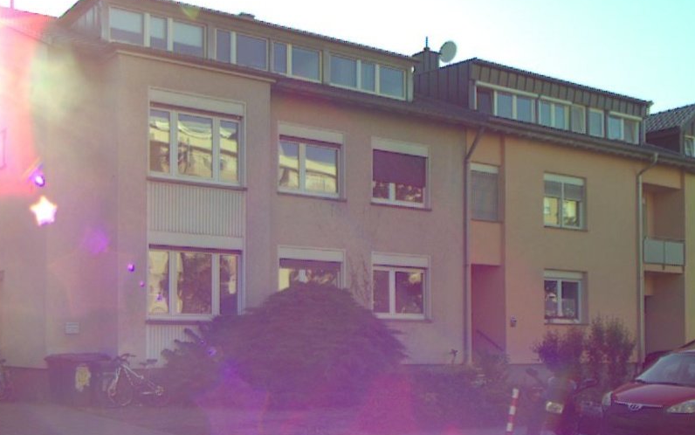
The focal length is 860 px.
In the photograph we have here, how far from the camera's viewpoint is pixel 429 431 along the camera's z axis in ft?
46.1

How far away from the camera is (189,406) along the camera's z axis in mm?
16873

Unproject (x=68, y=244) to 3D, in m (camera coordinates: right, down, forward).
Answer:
(-6.23, 0.52, 18.61)

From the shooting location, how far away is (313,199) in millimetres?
23349

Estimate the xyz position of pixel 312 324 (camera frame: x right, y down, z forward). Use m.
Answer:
(-0.80, 2.27, 19.10)

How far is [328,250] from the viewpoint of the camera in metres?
23.6

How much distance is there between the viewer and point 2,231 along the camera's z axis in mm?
20393

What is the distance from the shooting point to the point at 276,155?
86.9ft

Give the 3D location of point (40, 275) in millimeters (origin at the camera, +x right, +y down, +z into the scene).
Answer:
(-6743, 1178, 18148)

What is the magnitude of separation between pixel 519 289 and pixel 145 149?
12.8 m

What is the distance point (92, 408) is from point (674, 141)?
2726cm

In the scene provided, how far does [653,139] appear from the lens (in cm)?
3654

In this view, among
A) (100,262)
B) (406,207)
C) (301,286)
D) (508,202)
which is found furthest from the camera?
(508,202)

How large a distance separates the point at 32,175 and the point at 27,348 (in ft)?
12.5

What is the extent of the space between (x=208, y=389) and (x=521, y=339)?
13.1m

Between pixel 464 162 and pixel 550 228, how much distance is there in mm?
4261

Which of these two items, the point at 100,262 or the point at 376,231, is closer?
the point at 100,262

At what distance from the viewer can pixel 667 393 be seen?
1272 centimetres

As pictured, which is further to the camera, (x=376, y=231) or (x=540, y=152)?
(x=540, y=152)

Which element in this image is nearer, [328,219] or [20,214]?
[20,214]

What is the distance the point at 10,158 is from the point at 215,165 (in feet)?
16.5

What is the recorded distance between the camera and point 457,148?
27.3m

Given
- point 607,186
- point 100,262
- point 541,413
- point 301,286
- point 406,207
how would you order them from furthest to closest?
point 607,186 > point 406,207 > point 301,286 > point 100,262 > point 541,413
